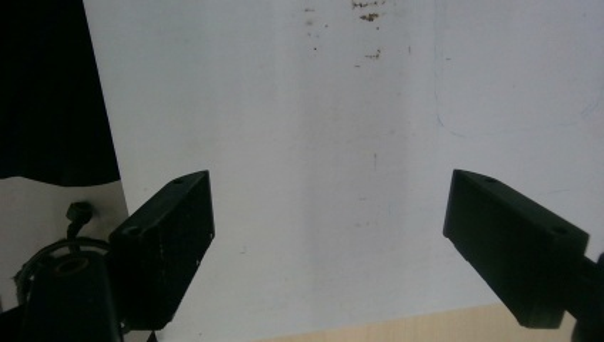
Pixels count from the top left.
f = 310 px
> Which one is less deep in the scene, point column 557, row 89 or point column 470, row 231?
Point column 470, row 231.
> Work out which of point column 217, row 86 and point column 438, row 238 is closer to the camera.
Point column 217, row 86.
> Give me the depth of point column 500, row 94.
30.3 cm.
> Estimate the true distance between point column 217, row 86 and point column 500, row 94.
27.2 cm.
